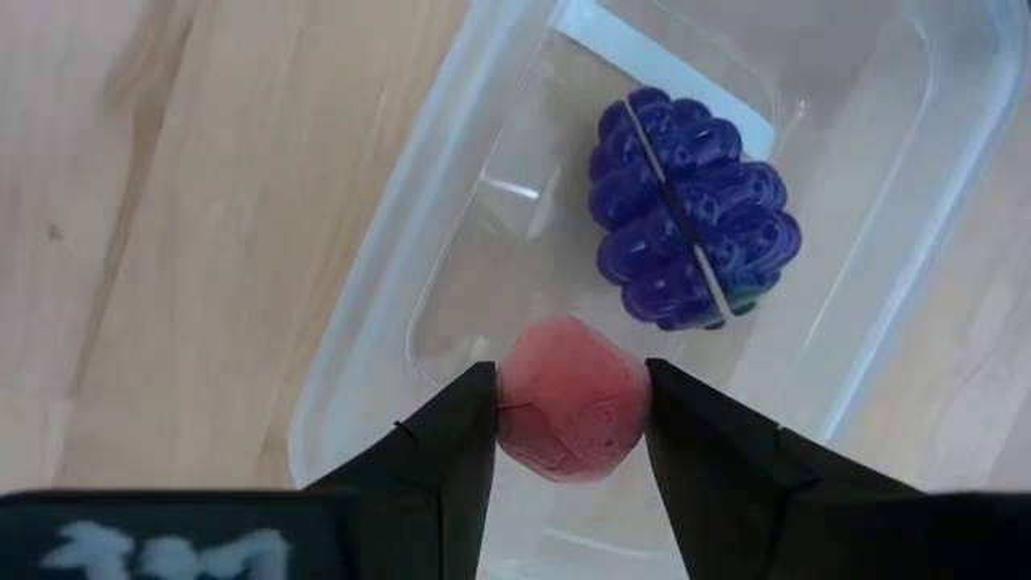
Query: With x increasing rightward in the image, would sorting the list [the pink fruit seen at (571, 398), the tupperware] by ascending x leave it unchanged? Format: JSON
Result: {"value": "no"}
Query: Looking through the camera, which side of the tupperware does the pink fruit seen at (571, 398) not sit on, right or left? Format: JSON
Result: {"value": "left"}
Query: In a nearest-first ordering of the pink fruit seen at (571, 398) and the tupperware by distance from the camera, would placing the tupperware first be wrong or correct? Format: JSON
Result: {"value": "wrong"}
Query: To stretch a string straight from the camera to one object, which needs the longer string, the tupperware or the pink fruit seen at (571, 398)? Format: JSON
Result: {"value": "the tupperware"}
